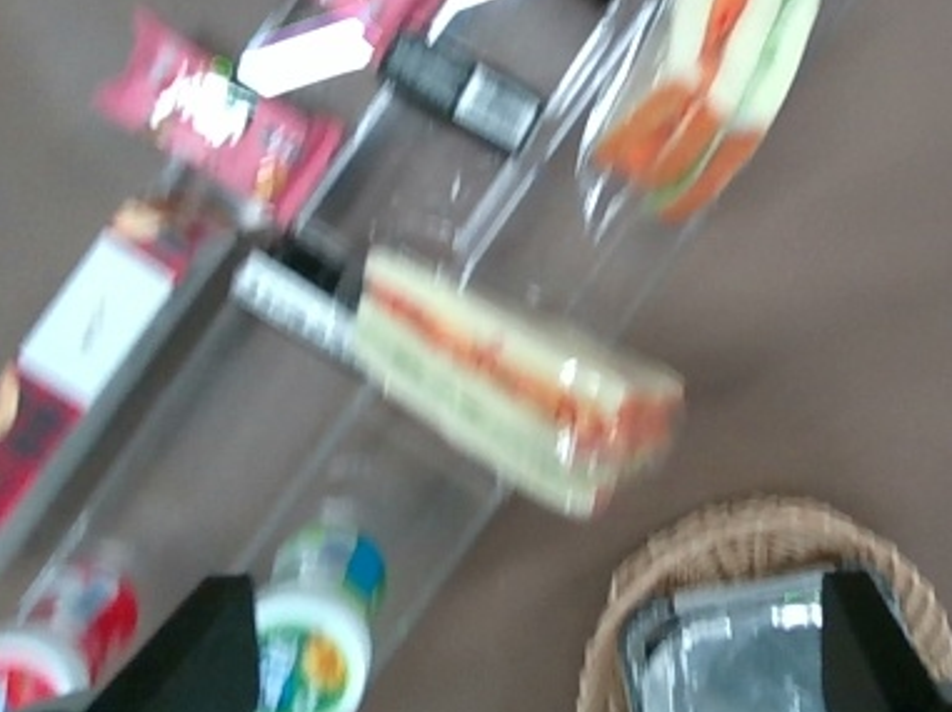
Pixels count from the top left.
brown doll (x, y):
Not visible.
